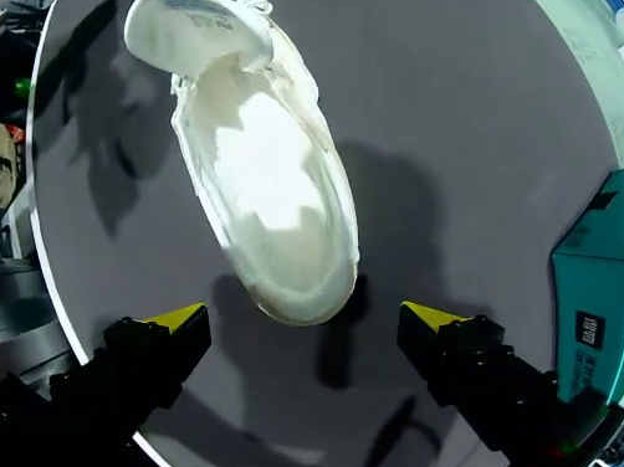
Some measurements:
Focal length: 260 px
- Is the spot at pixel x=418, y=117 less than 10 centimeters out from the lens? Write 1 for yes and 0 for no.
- 0
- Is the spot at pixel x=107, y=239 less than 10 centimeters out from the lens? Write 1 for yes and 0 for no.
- 0
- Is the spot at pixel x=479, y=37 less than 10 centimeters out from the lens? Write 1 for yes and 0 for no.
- 0
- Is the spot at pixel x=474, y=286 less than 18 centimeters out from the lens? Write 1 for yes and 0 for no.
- 0
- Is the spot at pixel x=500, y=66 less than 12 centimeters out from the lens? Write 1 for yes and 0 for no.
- 0
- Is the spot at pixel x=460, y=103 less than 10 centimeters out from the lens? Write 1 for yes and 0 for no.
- 0
